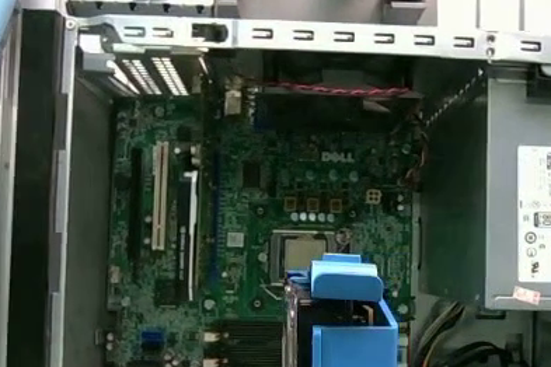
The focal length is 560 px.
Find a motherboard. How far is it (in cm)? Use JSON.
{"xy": [240, 189], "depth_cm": 44.9}
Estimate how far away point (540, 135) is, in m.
0.317
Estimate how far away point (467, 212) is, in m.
0.348
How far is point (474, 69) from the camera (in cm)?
32.4
